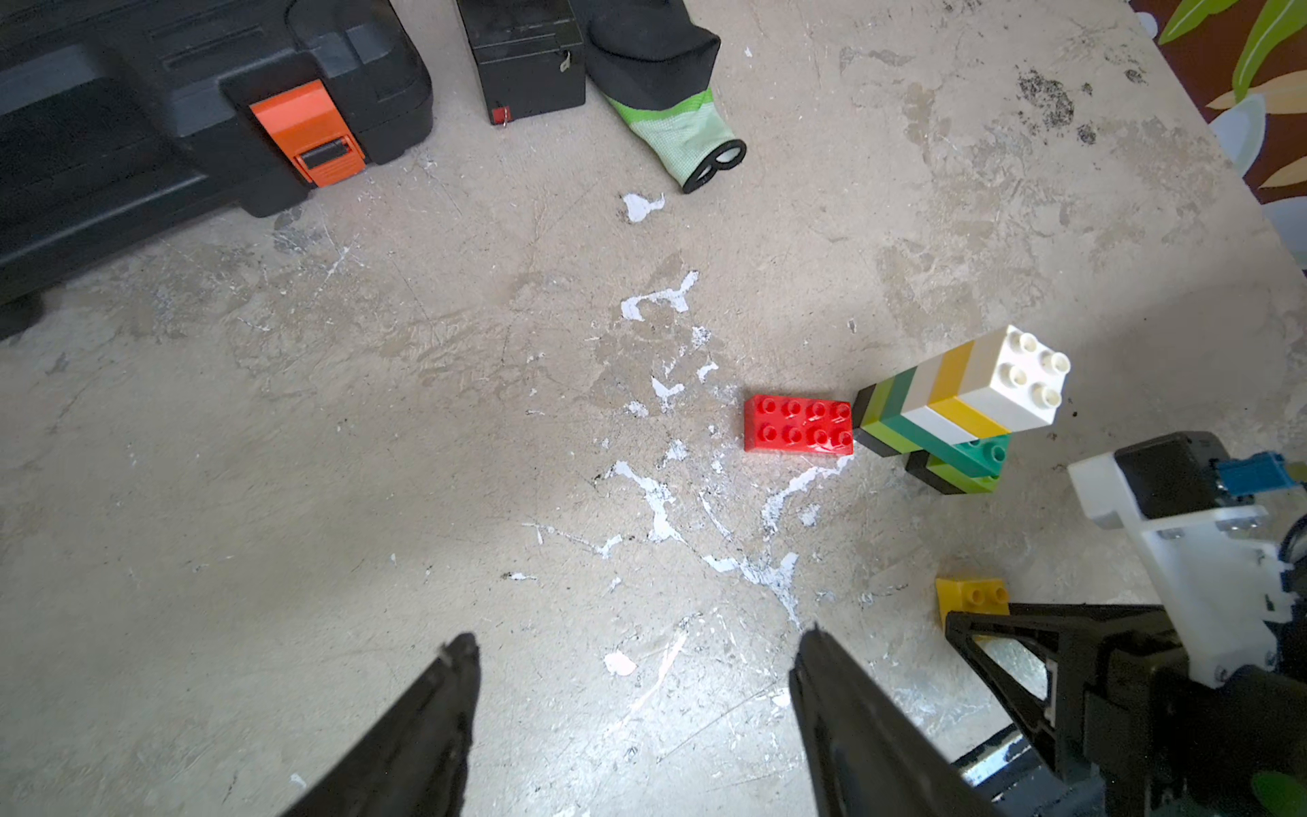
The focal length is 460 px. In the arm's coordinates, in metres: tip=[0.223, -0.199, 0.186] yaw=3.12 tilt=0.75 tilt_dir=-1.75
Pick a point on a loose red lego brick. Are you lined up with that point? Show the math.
Loose red lego brick: at (797, 422)
Spot straight below the gripper: (604, 580)
Error right in the picture ≈ 0.116 m
Error up in the picture ≈ 0.086 m
Picture right, in the arm's axes = (cos(yaw), sin(yaw)) = (cos(3.12), sin(3.12)) = (-1.000, 0.022)
Picture up, in the arm's axes = (-sin(yaw), cos(yaw)) = (-0.022, -1.000)
Move = error right × picture right + error up × picture up = 0.116 × (-1.000, 0.022) + 0.086 × (-0.022, -1.000) = (-0.118, -0.083) m
Goal = tip + move = (0.223, -0.199) + (-0.118, -0.083) = (0.105, -0.282) m
Distance to move = √((-0.118)² + (-0.083)²) = 0.144 m
Lined up (within 0.02 m)? 0.144 ≥ 0.02, so no
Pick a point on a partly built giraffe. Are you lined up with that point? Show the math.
Partly built giraffe: at (947, 404)
Spot straight below the gripper: (604, 580)
Error right in the picture ≈ 0.160 m
Error up in the picture ≈ 0.079 m
Picture right, in the arm's axes = (cos(yaw), sin(yaw)) = (cos(3.12), sin(3.12)) = (-1.000, 0.022)
Picture up, in the arm's axes = (-sin(yaw), cos(yaw)) = (-0.022, -1.000)
Move = error right × picture right + error up × picture up = 0.160 × (-1.000, 0.022) + 0.079 × (-0.022, -1.000) = (-0.162, -0.075) m
Goal = tip + move = (0.223, -0.199) + (-0.162, -0.075) = (0.061, -0.274) m
Distance to move = √((-0.162)² + (-0.075)²) = 0.179 m
Lined up (within 0.02 m)? 0.179 ≥ 0.02, so no
